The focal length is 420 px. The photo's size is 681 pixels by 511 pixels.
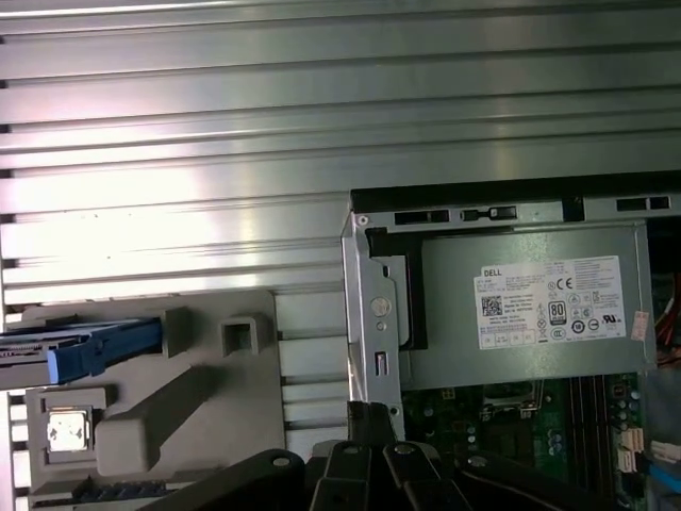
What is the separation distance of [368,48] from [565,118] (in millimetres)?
191

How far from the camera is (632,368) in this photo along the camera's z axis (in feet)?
0.710

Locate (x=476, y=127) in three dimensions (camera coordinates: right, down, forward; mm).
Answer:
(123, -121, 380)

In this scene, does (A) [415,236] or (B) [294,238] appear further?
(B) [294,238]

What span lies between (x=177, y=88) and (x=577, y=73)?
0.365 m

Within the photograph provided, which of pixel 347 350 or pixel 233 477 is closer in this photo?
pixel 233 477

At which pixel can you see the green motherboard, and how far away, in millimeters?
(510, 431), 353 millimeters

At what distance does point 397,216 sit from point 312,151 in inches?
7.65

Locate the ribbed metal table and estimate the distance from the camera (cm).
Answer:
(213,159), 37.3 cm

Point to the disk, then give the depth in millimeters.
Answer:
[79, 346], 218 millimeters

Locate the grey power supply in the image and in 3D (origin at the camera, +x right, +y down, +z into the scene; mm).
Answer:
(520, 305), at (93, 22, 215)

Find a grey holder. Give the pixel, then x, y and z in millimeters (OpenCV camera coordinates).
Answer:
(160, 409), at (-111, 91, 257)

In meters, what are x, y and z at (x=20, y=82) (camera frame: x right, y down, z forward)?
(-0.285, -0.159, 0.371)

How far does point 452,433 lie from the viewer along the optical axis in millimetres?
351

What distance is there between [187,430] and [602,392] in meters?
0.355

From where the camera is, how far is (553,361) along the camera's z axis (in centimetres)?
21.5

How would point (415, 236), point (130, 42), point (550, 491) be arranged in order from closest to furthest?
1. point (550, 491)
2. point (415, 236)
3. point (130, 42)

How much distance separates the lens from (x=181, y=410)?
0.297 meters

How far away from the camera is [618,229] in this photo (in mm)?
217

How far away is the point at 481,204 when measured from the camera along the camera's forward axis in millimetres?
206

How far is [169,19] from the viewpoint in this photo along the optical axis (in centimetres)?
37.6

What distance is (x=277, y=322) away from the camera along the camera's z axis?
1.214 ft
